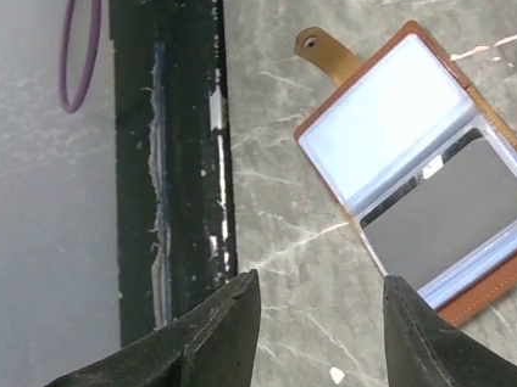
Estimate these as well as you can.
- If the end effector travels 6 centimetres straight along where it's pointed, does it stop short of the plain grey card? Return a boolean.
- true
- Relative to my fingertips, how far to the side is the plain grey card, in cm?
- right: 7.4 centimetres
